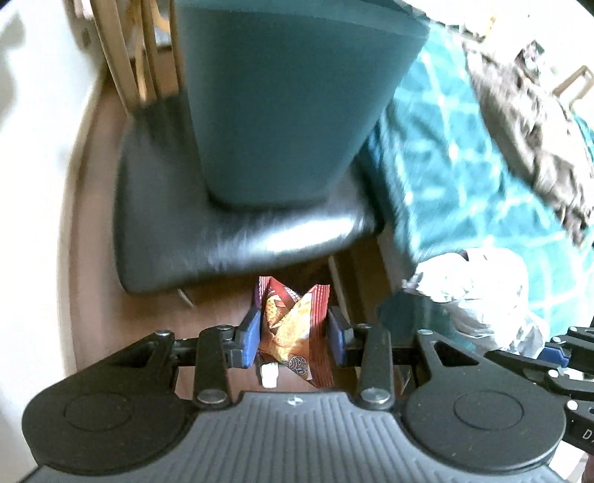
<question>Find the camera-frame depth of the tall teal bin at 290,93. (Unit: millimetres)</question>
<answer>Depth: 198 millimetres.</answer>
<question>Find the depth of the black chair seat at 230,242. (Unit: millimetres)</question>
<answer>Depth: 376 millimetres.</answer>
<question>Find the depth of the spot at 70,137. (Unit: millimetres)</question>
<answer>Depth: 737 millimetres.</answer>
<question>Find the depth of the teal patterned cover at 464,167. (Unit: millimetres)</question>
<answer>Depth: 375 millimetres.</answer>
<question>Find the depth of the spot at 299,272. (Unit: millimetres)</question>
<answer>Depth: 846 millimetres.</answer>
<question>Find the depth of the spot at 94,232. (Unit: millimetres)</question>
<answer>Depth: 766 millimetres.</answer>
